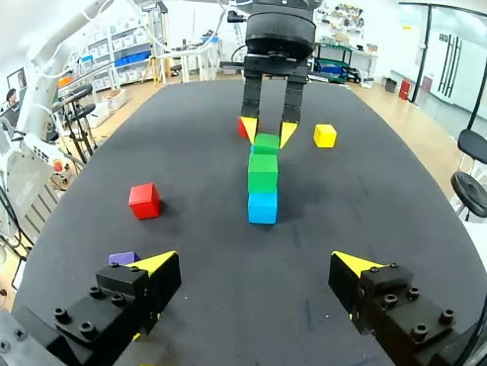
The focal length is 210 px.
- If the robot kept only the left half of the image, would the red cube located at (x=144, y=198) still be visible?
(A) yes (B) no
- A
- A vertical line starts at the photo's centre and slides sideways. To cross the red cube located at (x=144, y=198) before reaching a side edge, which way should it slide, right or left?
(A) right (B) left
- B
- When painting this scene from back to front, would the yellow cube located at (x=325, y=137) be painted after the red cube located at (x=144, y=198)?
(A) yes (B) no
- B
